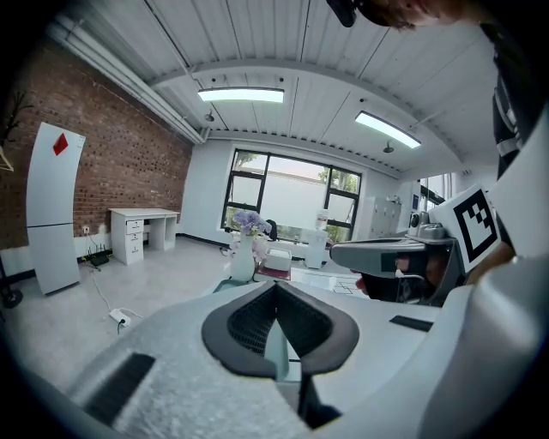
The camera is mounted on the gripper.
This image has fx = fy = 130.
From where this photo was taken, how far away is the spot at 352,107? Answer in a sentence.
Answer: The spot at 352,107 appears at a camera distance of 1.49m.
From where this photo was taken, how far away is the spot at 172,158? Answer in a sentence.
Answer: The spot at 172,158 appears at a camera distance of 2.39m.
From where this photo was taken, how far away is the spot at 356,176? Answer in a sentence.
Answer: The spot at 356,176 appears at a camera distance of 3.29m.
